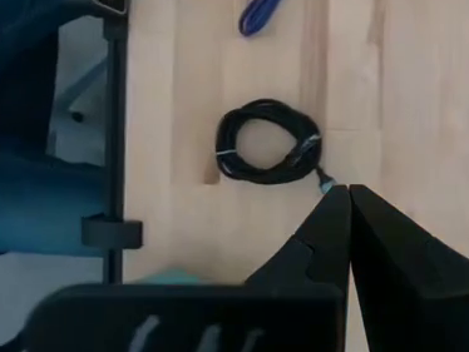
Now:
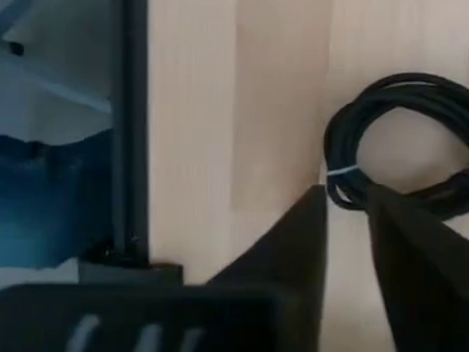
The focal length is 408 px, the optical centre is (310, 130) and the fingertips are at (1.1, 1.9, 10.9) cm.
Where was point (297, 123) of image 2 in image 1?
[205, 131]
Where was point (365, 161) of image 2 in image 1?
[242, 150]
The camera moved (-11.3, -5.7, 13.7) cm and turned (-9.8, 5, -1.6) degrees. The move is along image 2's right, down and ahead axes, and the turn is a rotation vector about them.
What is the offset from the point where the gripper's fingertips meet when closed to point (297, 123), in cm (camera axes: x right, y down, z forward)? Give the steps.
Same point in image 1: (205, 131)
Lens distortion: small
With the camera's turn undone = (205, 131) rotated by (9.8, -5, 1.6) degrees = (165, 56)
Parallax in x = 165 - 297 = -132 px
Pixels from centre = 165 - 310 = -145 px
Depth = (focal length × move right - pixels from centre × move ahead) / parallax = (408 × (-11.3) - (-145) × 13.7) / (-132) = (-4610.4 - (-1986.5)) / (-132) = -2623.9 / (-132) = 19.9 cm
Right of the camera = (x - centre x) × depth / focal length = (297 - 310) × 19.9 / 408 = -0.6 cm
Down from the camera = (y - centre y) × depth / focal length = (123 - 130) × 19.9 / 408 = -0.3 cm
Offset = (right, down, depth) - fingertips = (-0.6, -0.3, 19.9) - (1.1, 1.9, 10.9) = (-1.7, -2.2, 9.0) cm
Between the fingers? no
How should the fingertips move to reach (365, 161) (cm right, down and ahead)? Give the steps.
Same point in image 1: (242, 150)
Lens distortion: small
With the camera's turn undone = (242, 150) rotated by (9.8, -5, 1.6) degrees = (205, 77)
Parallax in x = 205 - 365 = -160 px
Pixels from centre = 205 - 310 = -105 px
Depth = (focal length × move right - pixels from centre × move ahead) / parallax = (408 × (-11.3) - (-105) × 13.7) / (-160) = (-4610.4 - (-1438.5)) / (-160) = -3171.9 / (-160) = 19.8 cm
Right of the camera = (x - centre x) × depth / focal length = (365 - 310) × 19.8 / 408 = 2.7 cm
Down from the camera = (y - centre y) × depth / focal length = (161 - 130) × 19.8 / 408 = 1.5 cm
Offset = (right, down, depth) - fingertips = (2.7, 1.5, 19.8) - (1.1, 1.9, 10.9) = (1.6, -0.4, 8.9) cm
Between the fingers? no
